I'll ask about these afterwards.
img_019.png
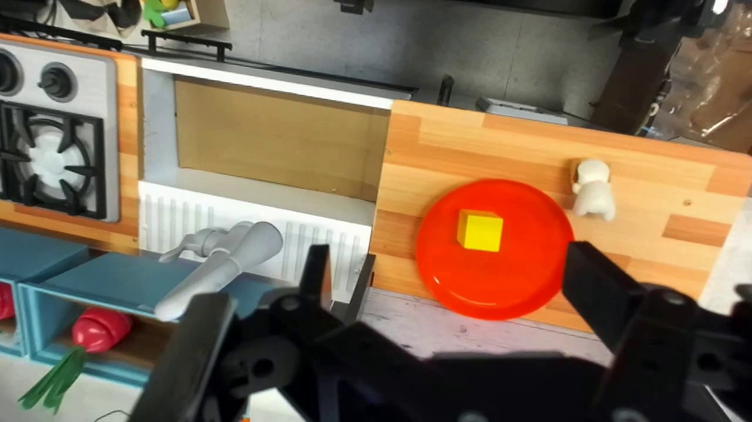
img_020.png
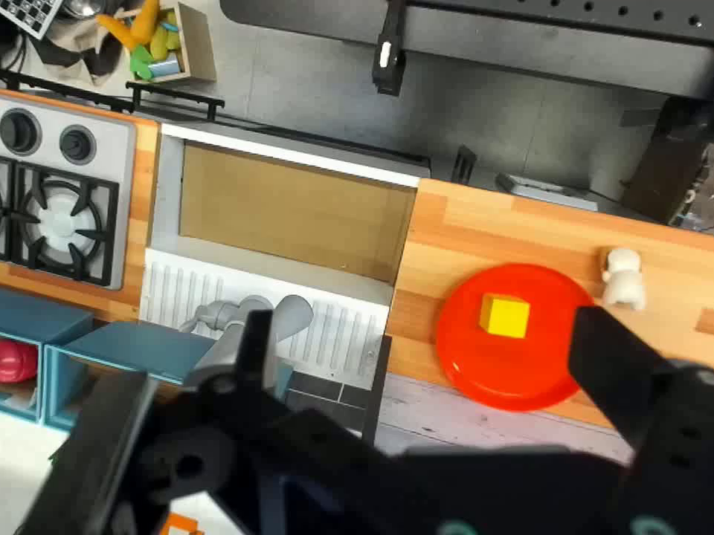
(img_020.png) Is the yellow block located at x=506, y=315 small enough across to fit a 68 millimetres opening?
Yep.
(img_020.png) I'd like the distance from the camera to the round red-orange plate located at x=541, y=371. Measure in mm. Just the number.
658
